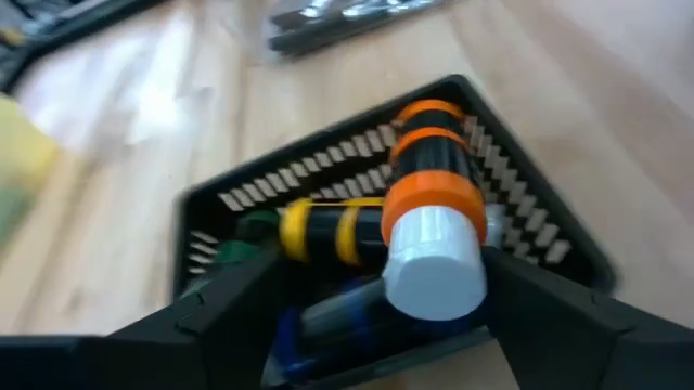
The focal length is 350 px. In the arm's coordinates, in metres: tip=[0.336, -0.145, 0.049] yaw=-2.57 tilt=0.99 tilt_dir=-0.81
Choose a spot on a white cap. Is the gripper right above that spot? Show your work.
White cap: pixel (436, 265)
Where the gripper would land: (382, 259)
Offset right in the image: about 0.017 m
Offset up in the image: about -0.009 m
Image right, in the arm's axes = (cos(yaw), sin(yaw)) = (cos(-2.57), sin(-2.57)) = (-0.841, -0.541)
Image up, in the arm's axes = (-sin(yaw), cos(yaw)) = (0.541, -0.841)
Move = offset right * image right + offset up * image up = 0.017 * (-0.841, -0.541) + (-0.009) * (0.541, -0.841) = (-0.019, -0.002) m
New position = tip + move = (0.336, -0.145) + (-0.019, -0.002) = (0.317, -0.147) m
Distance to move = sqrt((-0.019)^2 + (-0.002)^2) = 0.019 m
Lined up (within 0.02 m)? 0.019 < 0.02, so yes
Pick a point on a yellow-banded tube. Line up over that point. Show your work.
Yellow-banded tube: pixel (325, 230)
Where the gripper would land: (382, 259)
Offset right in the image: about -0.032 m
Offset up in the image: about 0.035 m
Image right, in the arm's axes = (cos(yaw), sin(yaw)) = (cos(-2.57), sin(-2.57)) = (-0.841, -0.541)
Image up, in the arm's axes = (-sin(yaw), cos(yaw)) = (0.541, -0.841)
Move = offset right * image right + offset up * image up = -0.032 * (-0.841, -0.541) + 0.035 * (0.541, -0.841) = (0.046, -0.012) m
New position = tip + move = (0.336, -0.145) + (0.046, -0.012) = (0.382, -0.157) m
Distance to move = sqrt(0.046^2 + (-0.012)^2) = 0.048 m
Lined up already (within 0.02 m)? 0.048 >= 0.02, so no
